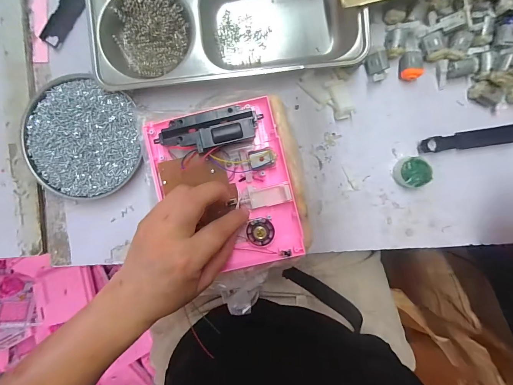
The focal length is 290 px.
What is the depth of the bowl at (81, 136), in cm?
33.1
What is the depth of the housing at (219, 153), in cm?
29.2
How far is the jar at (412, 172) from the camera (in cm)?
31.7
